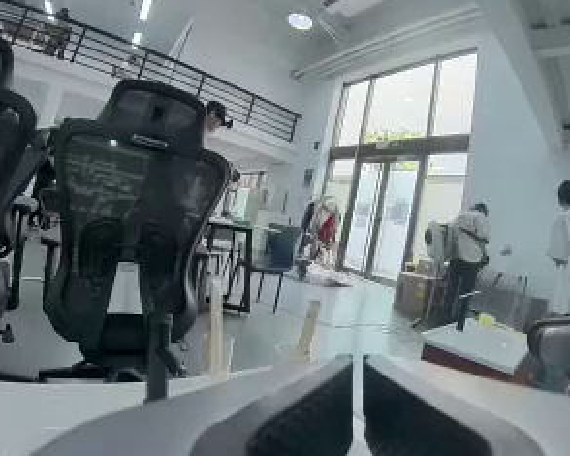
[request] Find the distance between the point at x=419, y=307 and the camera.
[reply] 3.19 m
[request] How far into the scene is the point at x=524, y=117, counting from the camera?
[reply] 2.87 m
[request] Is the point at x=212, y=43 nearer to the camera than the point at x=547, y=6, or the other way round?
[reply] The point at x=547, y=6
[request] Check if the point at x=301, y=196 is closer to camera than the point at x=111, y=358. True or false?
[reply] False
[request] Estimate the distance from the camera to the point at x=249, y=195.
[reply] 6.66 m
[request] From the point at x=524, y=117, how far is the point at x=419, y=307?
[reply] 2.91 m
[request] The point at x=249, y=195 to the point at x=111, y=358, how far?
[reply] 5.93 m
